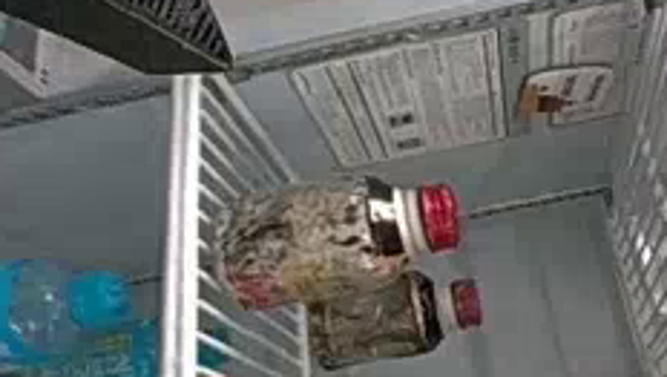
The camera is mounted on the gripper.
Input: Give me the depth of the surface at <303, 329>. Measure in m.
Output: 0.466
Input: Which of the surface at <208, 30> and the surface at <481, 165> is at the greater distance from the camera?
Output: surface at <481, 165>
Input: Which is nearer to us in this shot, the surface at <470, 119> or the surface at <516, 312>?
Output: surface at <470, 119>
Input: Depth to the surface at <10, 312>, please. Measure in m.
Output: 0.380
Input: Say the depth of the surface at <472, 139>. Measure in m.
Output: 0.513
